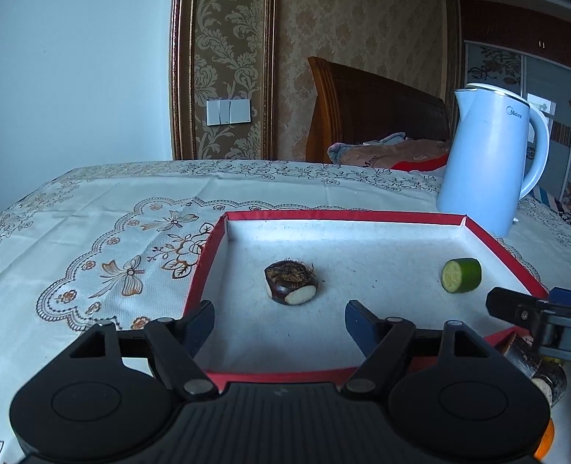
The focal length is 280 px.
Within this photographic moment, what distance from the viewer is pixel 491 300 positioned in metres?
0.17

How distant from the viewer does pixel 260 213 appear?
29.6 cm

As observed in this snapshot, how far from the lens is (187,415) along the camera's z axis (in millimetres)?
47

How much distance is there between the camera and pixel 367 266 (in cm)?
27.3

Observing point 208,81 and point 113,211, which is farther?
point 208,81

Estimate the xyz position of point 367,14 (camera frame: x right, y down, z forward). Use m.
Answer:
(0.491, -1.285, 1.200)

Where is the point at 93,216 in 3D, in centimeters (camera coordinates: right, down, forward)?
(-29.8, -2.7, 35.6)

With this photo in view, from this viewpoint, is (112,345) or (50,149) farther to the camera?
(50,149)

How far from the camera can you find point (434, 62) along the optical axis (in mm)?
1880

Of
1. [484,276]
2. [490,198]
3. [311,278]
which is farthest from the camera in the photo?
[490,198]

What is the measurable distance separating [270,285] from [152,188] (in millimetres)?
353

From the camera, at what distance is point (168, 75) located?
0.72 meters

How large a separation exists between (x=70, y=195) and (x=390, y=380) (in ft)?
2.00

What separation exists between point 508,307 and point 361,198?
0.31 metres

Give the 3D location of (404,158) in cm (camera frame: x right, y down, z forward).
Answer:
(55.3, -34.5, 117.3)

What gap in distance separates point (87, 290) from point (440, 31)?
3.06m

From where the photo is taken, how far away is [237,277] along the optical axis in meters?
0.25

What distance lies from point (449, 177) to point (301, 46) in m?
1.01

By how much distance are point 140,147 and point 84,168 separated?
0.751 feet

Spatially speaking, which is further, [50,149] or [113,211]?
[50,149]

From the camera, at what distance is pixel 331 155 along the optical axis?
3.797 ft

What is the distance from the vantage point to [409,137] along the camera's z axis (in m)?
1.64

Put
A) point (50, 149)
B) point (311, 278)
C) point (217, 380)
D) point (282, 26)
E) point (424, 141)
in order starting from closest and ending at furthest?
1. point (217, 380)
2. point (311, 278)
3. point (50, 149)
4. point (282, 26)
5. point (424, 141)
